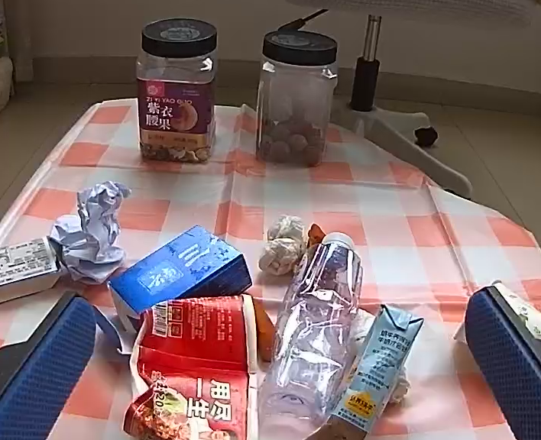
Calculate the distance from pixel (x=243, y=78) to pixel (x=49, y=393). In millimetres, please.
Best guess: 1431 millimetres.
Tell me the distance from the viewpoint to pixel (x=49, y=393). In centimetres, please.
Approximately 9.0 centimetres.
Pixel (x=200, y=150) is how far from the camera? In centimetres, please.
About 59.3 centimetres from the camera.
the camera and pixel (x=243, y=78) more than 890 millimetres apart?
yes
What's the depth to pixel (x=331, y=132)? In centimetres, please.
It's roughly 70.0 centimetres from the lens.
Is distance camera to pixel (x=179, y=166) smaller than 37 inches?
yes
